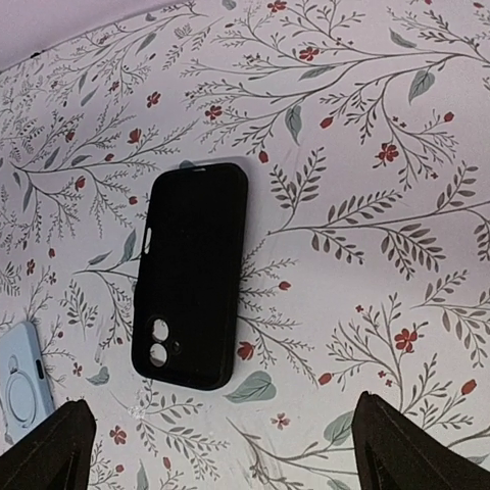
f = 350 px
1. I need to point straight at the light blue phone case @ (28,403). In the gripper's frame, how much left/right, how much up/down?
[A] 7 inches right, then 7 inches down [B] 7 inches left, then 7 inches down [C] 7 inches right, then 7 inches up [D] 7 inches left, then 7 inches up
[B] 7 inches left, then 7 inches down
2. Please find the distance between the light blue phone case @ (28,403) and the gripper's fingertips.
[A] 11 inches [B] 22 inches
[A] 11 inches
